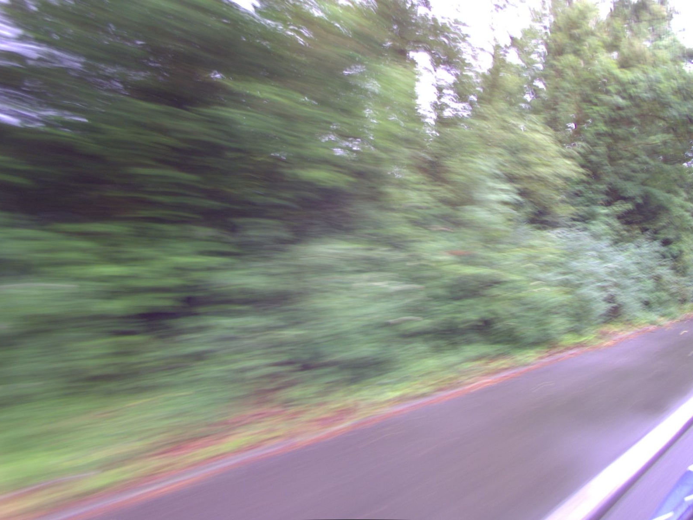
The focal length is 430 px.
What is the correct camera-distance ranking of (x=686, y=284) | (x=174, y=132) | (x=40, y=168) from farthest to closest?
(x=686, y=284) > (x=40, y=168) > (x=174, y=132)

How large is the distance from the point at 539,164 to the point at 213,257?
518 centimetres

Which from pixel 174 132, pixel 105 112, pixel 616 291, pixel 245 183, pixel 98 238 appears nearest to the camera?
pixel 105 112

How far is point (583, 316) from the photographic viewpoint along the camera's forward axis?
7.40 meters

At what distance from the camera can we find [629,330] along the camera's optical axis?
8383 millimetres

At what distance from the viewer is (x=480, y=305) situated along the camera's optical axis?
5.99 m

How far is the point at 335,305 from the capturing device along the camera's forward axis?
190 inches

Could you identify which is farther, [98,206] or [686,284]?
[686,284]

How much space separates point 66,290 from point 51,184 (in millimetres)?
2040

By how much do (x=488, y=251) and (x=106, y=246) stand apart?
502cm

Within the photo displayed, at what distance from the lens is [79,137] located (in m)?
3.39

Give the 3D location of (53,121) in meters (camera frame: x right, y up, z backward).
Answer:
(-2.23, 1.02, -3.33)

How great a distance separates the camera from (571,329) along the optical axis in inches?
315

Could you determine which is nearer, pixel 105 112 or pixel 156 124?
pixel 105 112

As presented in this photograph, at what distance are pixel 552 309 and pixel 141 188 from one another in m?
6.25

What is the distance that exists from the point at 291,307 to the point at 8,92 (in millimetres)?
2829

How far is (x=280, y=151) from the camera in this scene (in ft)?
15.7

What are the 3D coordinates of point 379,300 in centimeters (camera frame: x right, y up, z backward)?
(40, -47, -518)

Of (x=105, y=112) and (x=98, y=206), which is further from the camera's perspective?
(x=98, y=206)

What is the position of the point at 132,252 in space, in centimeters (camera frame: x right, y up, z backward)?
(-183, 6, -374)

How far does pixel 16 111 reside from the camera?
9.71ft

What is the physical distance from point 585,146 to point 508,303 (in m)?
8.20

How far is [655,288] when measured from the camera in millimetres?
10160
